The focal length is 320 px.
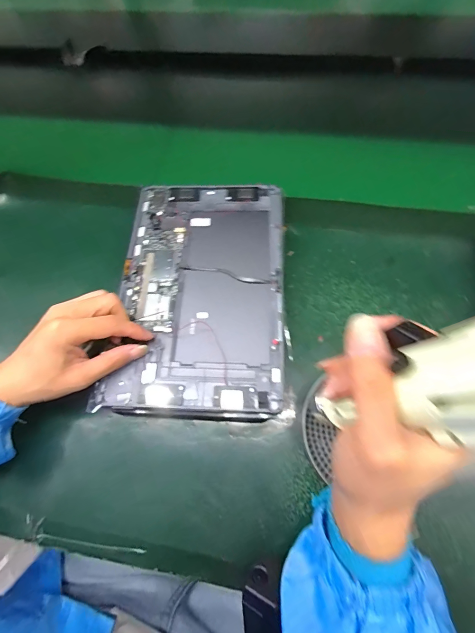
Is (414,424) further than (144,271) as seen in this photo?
No

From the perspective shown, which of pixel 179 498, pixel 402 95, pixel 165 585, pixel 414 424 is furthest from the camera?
pixel 402 95

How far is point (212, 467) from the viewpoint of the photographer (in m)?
0.301

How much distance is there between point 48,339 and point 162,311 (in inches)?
4.06

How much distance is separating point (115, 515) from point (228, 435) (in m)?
0.113

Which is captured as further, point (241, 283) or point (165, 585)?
point (165, 585)

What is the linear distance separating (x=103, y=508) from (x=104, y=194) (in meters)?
0.354

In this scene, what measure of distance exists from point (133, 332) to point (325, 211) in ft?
0.874

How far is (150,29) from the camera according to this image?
0.707 metres

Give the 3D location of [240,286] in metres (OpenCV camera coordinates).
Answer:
(0.002, -0.034, 0.336)

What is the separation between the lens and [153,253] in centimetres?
35.3

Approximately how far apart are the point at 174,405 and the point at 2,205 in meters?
0.362

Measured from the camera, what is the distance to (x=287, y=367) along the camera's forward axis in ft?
0.997

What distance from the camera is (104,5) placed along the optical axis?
714 mm

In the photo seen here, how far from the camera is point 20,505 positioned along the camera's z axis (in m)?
0.294

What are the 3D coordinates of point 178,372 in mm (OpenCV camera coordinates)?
(-56, 50, 309)

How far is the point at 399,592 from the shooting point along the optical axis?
18.4 centimetres

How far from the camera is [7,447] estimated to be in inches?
11.55

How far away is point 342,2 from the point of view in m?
0.677

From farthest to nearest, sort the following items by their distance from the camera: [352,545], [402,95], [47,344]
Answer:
[402,95] → [47,344] → [352,545]

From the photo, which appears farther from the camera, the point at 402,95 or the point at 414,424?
the point at 402,95

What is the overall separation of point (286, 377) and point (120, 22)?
0.890 meters

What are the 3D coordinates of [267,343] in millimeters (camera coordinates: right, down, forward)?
(28, 24, 312)
